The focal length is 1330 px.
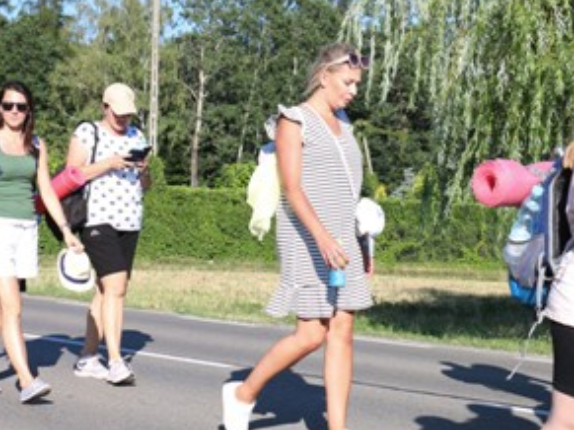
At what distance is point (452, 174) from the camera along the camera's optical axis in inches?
579

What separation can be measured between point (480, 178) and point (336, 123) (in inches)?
29.1

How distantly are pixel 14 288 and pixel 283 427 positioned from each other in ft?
6.20

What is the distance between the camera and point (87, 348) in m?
9.35

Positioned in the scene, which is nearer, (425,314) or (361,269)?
(361,269)

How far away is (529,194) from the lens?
589 cm

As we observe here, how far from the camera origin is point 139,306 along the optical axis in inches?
649

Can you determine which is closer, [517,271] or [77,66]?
[517,271]

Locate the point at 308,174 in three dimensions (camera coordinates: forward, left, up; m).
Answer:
(6.18, -0.10, 0.19)

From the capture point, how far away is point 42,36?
79.7 m

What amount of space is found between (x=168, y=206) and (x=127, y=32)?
45.8 meters

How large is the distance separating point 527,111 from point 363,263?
7.59m

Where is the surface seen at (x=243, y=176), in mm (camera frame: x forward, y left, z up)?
(47760, 1556, 1384)

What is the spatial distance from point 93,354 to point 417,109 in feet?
26.0

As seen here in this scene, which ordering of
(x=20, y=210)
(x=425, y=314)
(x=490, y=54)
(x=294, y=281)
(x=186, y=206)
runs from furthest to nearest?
(x=186, y=206) > (x=425, y=314) > (x=490, y=54) > (x=20, y=210) > (x=294, y=281)

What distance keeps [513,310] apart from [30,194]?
1217cm

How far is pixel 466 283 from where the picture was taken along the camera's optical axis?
28477mm

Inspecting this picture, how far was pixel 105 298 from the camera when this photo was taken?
8.79m

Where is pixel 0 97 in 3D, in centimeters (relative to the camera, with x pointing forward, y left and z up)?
(798, 171, 70)

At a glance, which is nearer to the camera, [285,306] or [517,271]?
[517,271]

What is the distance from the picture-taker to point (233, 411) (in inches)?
267

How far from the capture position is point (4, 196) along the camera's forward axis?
8.09 meters

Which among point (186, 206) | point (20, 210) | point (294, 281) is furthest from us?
point (186, 206)
